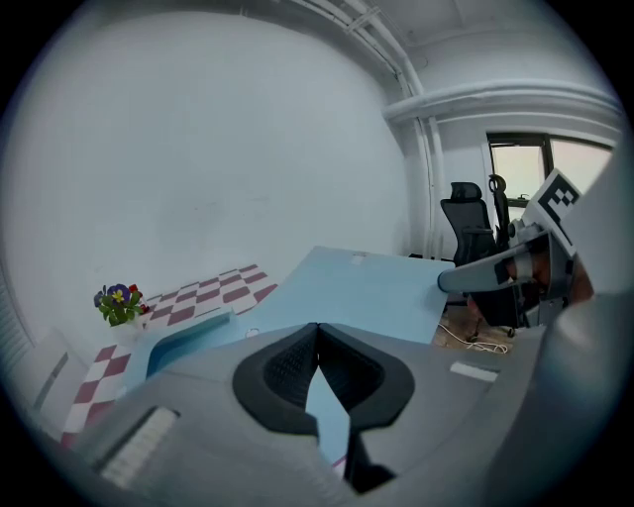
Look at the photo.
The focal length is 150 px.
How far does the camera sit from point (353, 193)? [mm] Maybe 1084 mm.
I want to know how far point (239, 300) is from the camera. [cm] I'd say 37.6 cm.
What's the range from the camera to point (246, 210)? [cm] I'd estimate 65.2 cm.
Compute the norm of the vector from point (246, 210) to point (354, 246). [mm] They're about 837 mm apart.
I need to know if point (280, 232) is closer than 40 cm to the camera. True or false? false
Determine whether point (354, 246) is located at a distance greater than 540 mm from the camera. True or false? true
